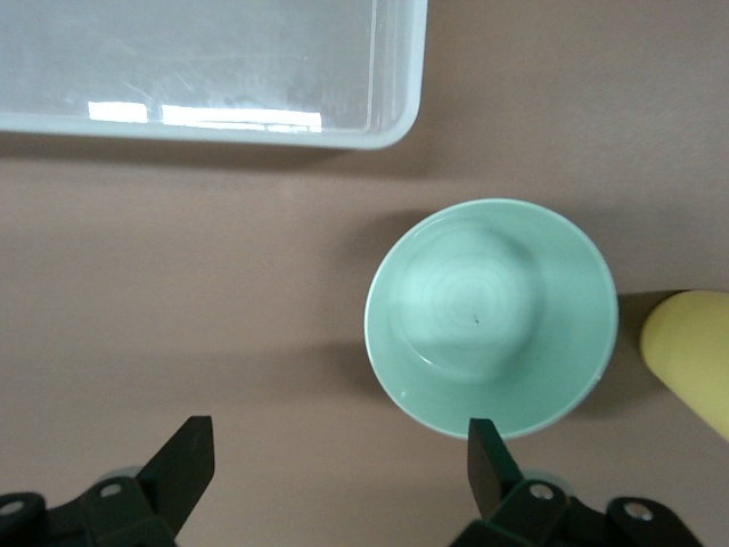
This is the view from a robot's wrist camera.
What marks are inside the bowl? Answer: There are faint circular rings on the bottom.
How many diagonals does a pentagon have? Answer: A pentagon has five diagonals.
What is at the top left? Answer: A translucent plastic container
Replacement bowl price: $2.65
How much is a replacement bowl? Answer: $2.65
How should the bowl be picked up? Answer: Gently, by its rim
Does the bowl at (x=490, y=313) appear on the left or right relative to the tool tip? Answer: right
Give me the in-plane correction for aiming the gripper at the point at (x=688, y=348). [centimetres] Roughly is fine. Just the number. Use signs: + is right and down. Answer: +16, -2
